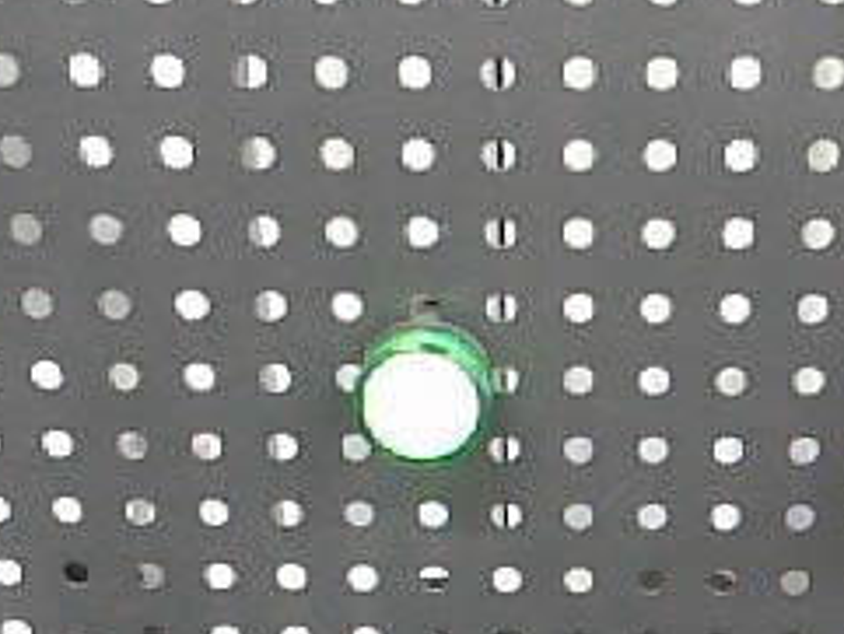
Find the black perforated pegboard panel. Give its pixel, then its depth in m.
(344, 537), 0.375 m
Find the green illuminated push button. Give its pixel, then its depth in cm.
(425, 394), 34.5 cm
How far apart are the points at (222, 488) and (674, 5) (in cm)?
13.7
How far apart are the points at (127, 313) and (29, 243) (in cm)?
2.3
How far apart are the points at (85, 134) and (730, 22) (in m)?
0.127
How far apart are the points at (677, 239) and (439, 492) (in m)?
0.075
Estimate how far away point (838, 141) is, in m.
0.333
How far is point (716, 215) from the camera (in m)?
0.341
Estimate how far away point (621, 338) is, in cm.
35.3
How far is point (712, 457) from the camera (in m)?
0.365
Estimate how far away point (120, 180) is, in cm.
34.1
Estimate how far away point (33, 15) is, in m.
0.328
